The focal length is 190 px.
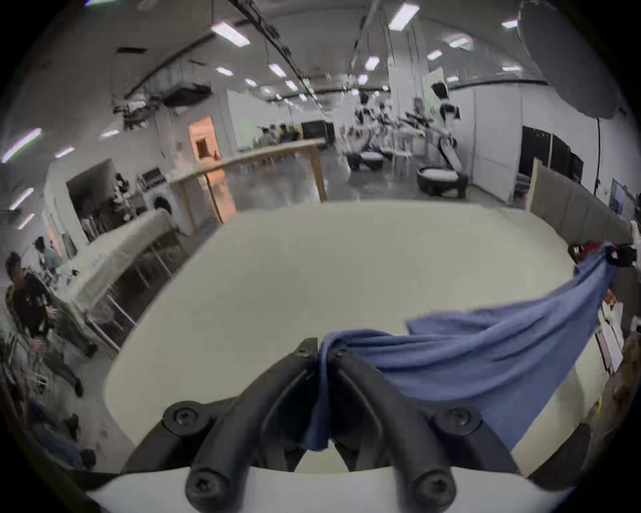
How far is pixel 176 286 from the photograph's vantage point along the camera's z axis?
581 mm

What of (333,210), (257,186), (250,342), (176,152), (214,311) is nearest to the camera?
(250,342)

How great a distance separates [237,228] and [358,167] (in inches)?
121.96

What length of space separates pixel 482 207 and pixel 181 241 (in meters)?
2.38

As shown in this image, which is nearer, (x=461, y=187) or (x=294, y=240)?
(x=294, y=240)

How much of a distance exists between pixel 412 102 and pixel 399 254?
5.80 metres

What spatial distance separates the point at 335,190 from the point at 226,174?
5181 mm

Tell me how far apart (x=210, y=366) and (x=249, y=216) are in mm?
827

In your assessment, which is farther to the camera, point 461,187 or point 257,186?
point 257,186

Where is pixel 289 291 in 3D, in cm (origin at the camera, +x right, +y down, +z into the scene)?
(-8.4, 9.3, 50.9)

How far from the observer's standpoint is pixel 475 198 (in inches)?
80.54

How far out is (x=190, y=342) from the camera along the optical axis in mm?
386

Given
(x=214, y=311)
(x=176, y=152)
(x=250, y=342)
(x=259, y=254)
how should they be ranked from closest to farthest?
(x=250, y=342) < (x=214, y=311) < (x=259, y=254) < (x=176, y=152)

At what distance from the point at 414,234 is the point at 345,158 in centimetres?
342.5

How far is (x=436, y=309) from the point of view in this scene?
388 millimetres

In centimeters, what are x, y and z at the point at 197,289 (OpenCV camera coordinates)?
(-42.0, 11.2, 55.4)

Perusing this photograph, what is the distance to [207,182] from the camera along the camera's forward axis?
86.54 inches

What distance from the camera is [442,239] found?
61.0 cm

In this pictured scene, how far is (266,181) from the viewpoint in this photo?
4.14 m

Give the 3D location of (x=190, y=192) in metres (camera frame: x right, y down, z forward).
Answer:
(-1.621, -0.800, 1.913)

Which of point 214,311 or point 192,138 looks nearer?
point 214,311

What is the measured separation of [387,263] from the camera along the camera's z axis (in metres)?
0.55

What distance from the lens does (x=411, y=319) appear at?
0.38m
